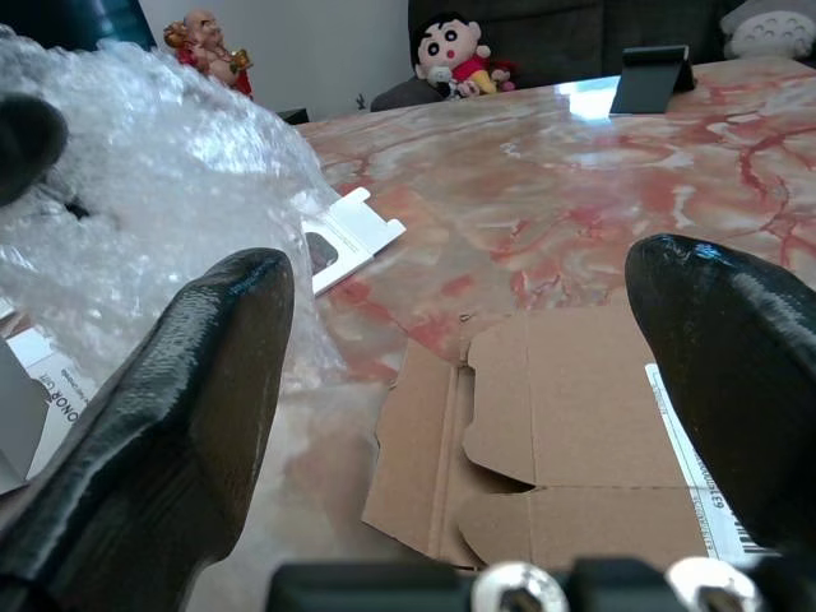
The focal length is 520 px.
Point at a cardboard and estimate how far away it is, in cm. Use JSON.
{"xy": [565, 430], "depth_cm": 20.4}
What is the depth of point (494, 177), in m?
0.51
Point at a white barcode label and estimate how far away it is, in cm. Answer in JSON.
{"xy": [729, 542], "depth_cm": 15.4}
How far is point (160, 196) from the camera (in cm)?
16.4
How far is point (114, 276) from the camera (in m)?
0.16
